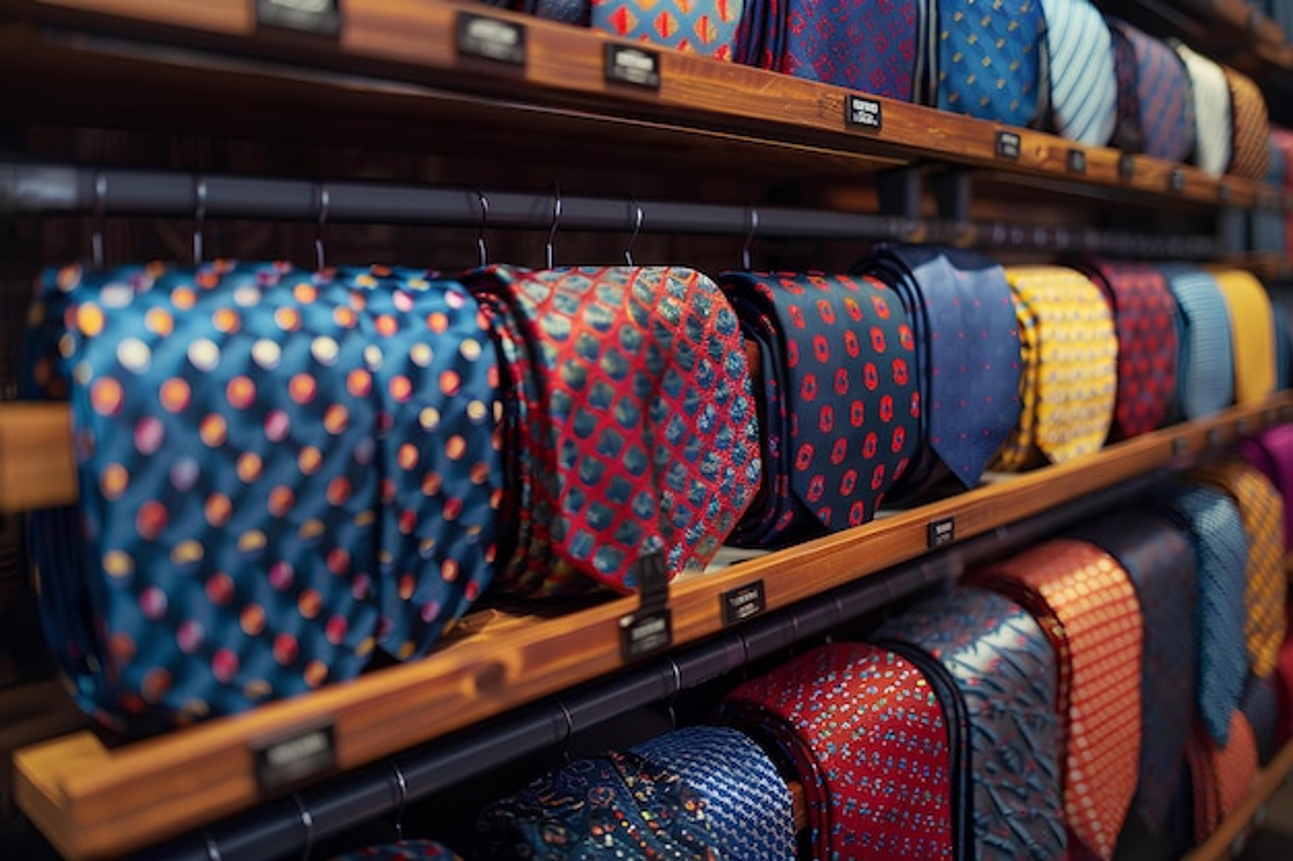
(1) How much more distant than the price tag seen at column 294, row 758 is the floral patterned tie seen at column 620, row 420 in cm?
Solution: 10
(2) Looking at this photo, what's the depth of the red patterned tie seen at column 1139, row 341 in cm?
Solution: 109
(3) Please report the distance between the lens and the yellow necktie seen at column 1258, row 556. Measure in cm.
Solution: 131
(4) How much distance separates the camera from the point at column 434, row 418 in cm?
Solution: 61
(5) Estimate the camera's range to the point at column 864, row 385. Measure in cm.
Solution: 80
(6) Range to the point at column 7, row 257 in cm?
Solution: 69
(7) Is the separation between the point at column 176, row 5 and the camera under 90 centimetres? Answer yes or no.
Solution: Yes
